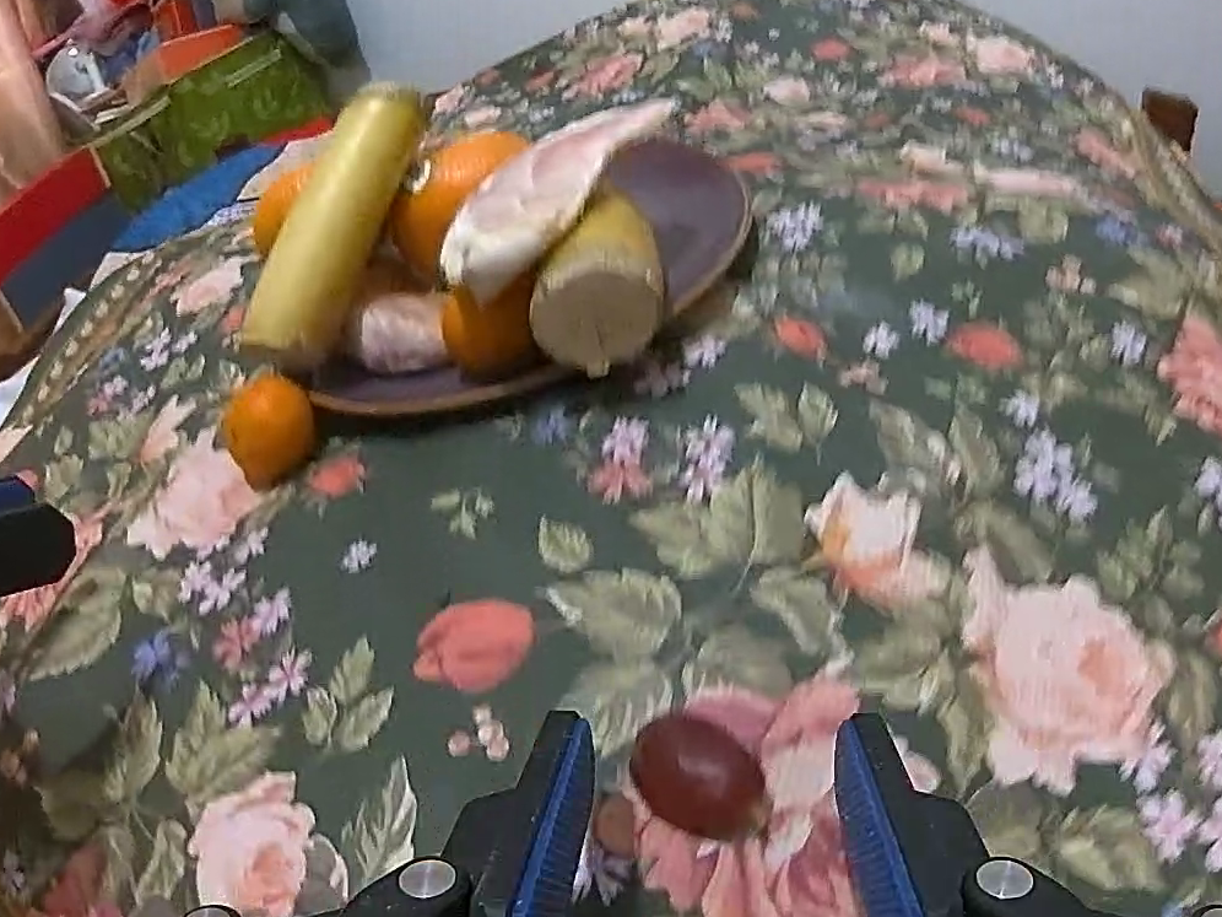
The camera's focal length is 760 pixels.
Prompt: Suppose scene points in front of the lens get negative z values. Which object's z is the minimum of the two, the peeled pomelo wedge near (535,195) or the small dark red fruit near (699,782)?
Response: the peeled pomelo wedge

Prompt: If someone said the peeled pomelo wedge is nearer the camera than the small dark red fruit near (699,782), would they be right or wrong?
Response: wrong

